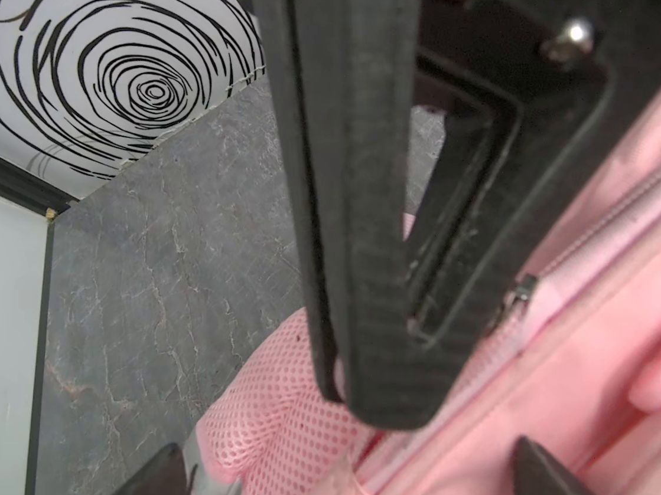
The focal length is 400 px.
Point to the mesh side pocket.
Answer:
(282, 395)

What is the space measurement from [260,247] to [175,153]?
190 millimetres

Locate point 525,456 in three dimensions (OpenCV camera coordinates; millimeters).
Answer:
(44, 44, 87)

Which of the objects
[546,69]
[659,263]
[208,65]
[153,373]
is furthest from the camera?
[208,65]

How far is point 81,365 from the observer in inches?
16.13

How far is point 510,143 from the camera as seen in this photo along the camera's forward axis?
70 mm

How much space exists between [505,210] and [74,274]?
517 millimetres

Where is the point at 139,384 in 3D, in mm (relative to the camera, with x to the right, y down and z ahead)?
(-170, 114, 368)

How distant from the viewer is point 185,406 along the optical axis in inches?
13.28

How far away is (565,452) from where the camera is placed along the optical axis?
92 mm

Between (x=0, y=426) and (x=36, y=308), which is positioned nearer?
(x=0, y=426)

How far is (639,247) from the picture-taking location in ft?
0.272

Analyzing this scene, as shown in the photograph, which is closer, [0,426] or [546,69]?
[546,69]

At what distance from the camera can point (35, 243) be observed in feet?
1.748

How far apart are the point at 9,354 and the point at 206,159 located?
11.36 inches

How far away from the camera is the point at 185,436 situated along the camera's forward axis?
1.072 ft

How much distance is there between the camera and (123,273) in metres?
0.433

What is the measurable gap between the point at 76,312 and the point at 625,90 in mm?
505
